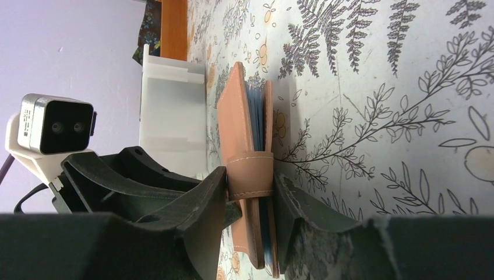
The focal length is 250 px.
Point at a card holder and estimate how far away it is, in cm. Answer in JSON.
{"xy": [247, 163], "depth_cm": 12.5}
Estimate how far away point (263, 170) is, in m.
0.126
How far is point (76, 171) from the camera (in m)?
0.168
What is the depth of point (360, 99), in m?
0.103
